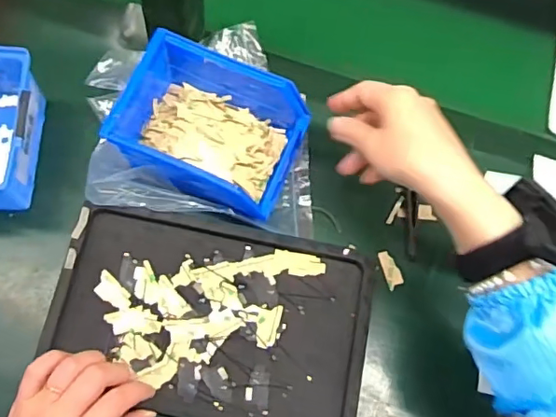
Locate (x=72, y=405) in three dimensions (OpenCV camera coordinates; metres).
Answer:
(-0.140, 0.134, 0.345)

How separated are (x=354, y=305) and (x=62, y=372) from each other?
0.228 metres

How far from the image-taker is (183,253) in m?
0.434

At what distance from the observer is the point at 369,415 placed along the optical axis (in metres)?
0.415

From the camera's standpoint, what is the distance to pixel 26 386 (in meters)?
0.355

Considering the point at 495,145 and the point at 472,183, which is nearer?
the point at 472,183

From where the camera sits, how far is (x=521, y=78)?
56.4cm

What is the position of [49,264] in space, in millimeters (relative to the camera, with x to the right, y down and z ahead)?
(-195, 48, 441)

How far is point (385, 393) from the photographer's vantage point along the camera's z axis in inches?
16.63

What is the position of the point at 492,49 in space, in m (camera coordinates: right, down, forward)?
(0.229, -0.168, 0.583)

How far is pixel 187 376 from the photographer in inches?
15.66

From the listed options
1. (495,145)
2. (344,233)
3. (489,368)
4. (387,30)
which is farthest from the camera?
(387,30)

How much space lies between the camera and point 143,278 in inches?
16.70

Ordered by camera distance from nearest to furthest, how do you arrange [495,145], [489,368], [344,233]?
[489,368] → [344,233] → [495,145]

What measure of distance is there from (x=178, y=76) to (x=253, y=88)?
0.266ft

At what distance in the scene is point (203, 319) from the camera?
413 mm

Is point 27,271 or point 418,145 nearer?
point 418,145

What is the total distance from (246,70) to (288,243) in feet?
0.481

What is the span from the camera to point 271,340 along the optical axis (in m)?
0.412

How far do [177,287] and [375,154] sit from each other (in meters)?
0.187

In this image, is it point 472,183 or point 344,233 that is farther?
point 344,233

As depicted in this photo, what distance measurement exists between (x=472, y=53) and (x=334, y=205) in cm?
25.0

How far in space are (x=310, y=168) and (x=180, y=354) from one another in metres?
0.202
